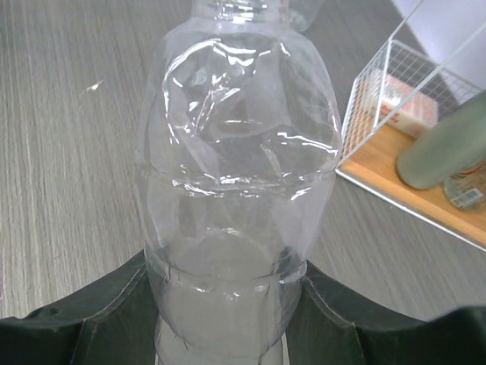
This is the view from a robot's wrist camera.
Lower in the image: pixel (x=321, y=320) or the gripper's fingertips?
pixel (x=321, y=320)
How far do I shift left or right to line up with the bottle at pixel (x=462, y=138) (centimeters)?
right by 25.7
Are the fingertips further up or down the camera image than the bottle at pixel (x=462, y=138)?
down
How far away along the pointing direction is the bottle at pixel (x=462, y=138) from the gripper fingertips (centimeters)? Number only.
21.8
